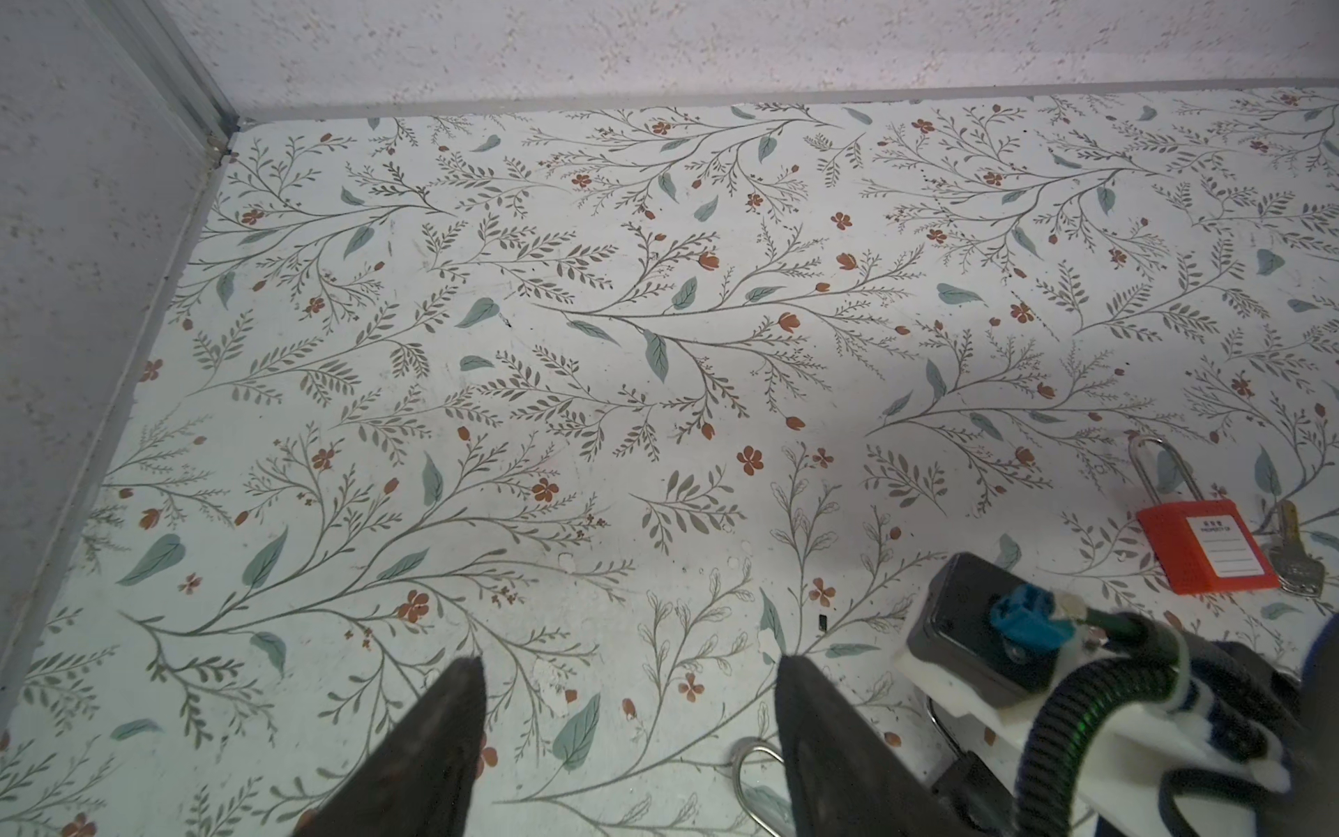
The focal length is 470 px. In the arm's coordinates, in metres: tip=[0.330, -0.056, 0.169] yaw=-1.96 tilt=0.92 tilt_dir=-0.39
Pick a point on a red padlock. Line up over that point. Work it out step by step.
Red padlock: at (1183, 527)
Where the gripper would land: (623, 669)
Offset right in the picture ≈ 0.311 m
Offset up in the picture ≈ 0.062 m
Picture right, in the arm's axes = (cos(yaw), sin(yaw)) = (cos(-1.96), sin(-1.96)) = (-0.379, -0.925)
Picture up, in the arm's axes = (-sin(yaw), cos(yaw)) = (0.925, -0.379)
Move = offset right × picture right + offset up × picture up = 0.311 × (-0.379, -0.925) + 0.062 × (0.925, -0.379) = (-0.061, -0.311) m
New position = tip + move = (0.330, -0.056) + (-0.061, -0.311) = (0.269, -0.367) m
Distance to move = √((-0.061)² + (-0.311)²) = 0.317 m
Already lined up (within 0.02 m)? 0.317 ≥ 0.02, so no
